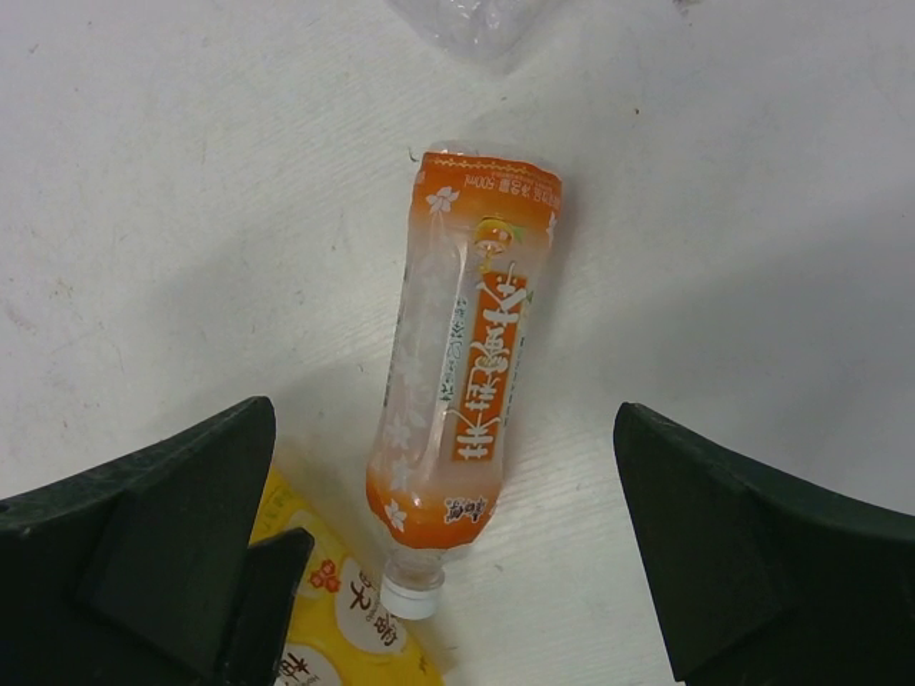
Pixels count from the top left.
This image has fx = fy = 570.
Prompt: How far off is the bottle at 483,213 from whoever took this picture? Give it in cm. Tell me briefly.
Response: The bottle at 483,213 is at a depth of 21.9 cm.

Prompt: Does the bottle at 483,213 have a width larger than 3.8 cm?
Response: Yes

Prompt: The length of the bottle at 483,213 is what? Give it in cm. Tell me briefly.
Response: Judging from the image, the bottle at 483,213 is about 21.3 cm long.

